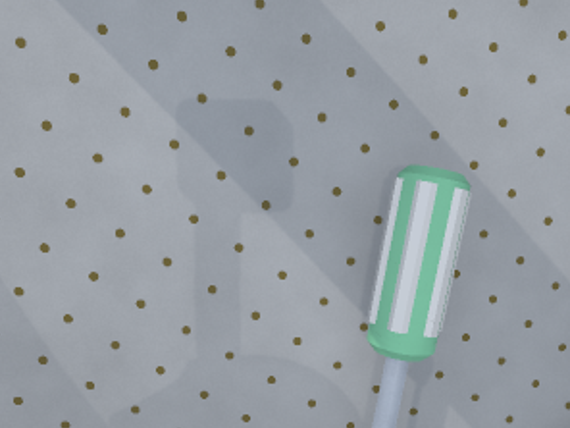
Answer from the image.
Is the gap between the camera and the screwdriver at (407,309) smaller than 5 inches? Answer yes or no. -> No
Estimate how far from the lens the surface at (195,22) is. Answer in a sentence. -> The depth is 7.3 inches.
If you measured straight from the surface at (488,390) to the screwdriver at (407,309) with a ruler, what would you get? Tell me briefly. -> About 2.4 inches, straight-line.
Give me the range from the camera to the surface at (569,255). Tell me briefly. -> 7.0 inches.
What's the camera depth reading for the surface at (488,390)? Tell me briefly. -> Close to 7.1 inches.
